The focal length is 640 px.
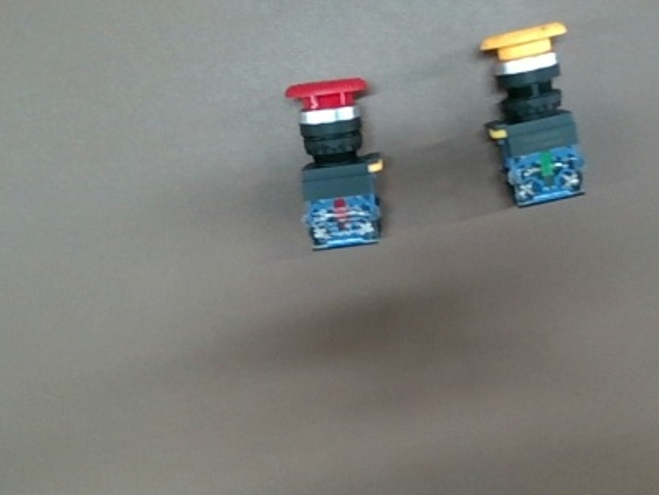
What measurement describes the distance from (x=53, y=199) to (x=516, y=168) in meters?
0.237

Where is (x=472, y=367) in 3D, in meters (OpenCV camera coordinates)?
(0.080, 0.067, 0.347)

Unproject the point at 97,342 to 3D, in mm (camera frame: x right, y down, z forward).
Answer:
(-128, 53, 364)

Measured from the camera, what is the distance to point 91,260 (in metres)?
0.354

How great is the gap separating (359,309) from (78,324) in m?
0.155

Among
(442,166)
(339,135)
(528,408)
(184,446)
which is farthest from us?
(184,446)

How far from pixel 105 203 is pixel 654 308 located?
0.979 feet

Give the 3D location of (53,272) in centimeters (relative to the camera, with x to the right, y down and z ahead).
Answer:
(-14.7, 1.4, 35.7)

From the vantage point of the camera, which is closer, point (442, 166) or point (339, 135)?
point (339, 135)

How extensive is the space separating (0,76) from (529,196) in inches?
10.51

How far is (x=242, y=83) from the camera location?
32.5cm

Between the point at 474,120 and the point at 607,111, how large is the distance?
6.7cm

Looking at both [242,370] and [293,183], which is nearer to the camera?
[293,183]

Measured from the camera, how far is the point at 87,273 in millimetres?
356

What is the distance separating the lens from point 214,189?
1.111 feet

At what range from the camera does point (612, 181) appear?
1.040 ft

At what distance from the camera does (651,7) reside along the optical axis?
298 millimetres

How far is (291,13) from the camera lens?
12.45 inches

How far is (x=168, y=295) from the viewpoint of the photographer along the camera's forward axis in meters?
0.354

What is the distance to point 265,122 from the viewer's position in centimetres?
32.9

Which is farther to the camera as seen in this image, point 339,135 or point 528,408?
point 528,408

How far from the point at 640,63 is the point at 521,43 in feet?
0.227

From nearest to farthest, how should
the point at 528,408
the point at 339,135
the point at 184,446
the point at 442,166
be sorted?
the point at 339,135 → the point at 442,166 → the point at 528,408 → the point at 184,446
